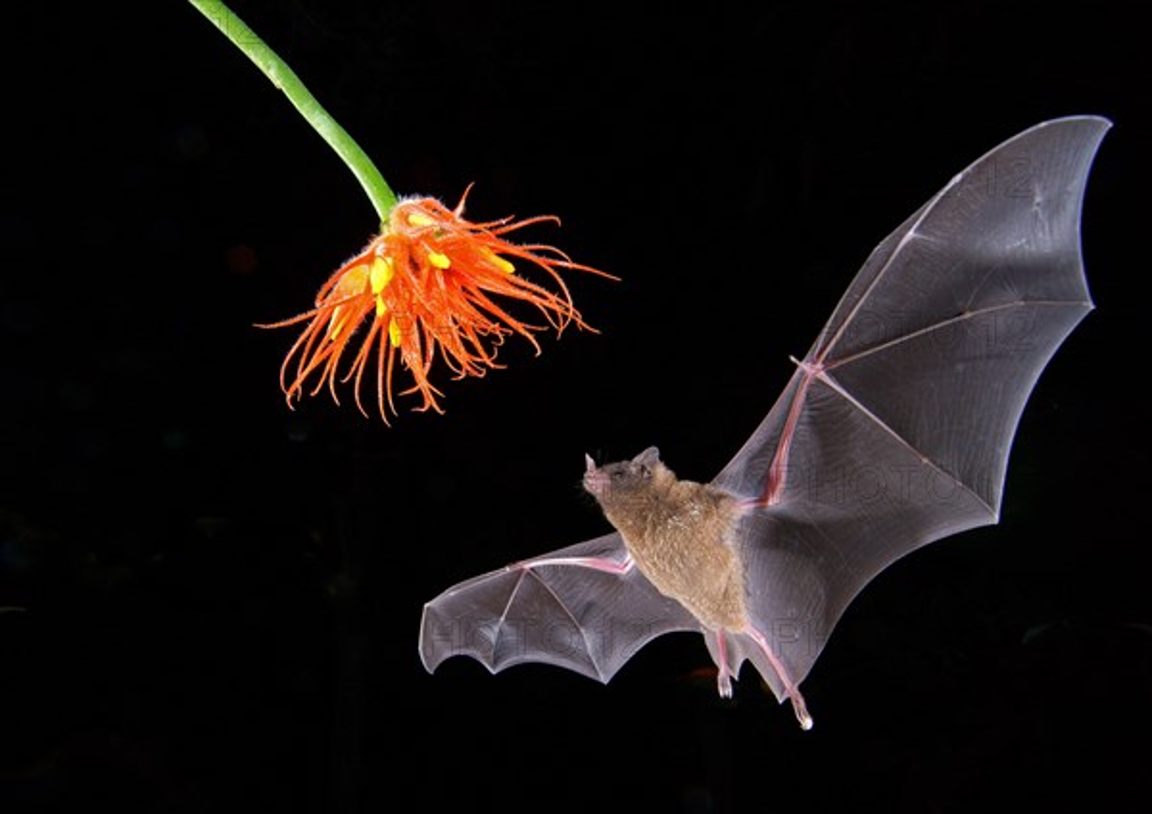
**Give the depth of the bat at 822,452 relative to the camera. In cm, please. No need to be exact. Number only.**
41

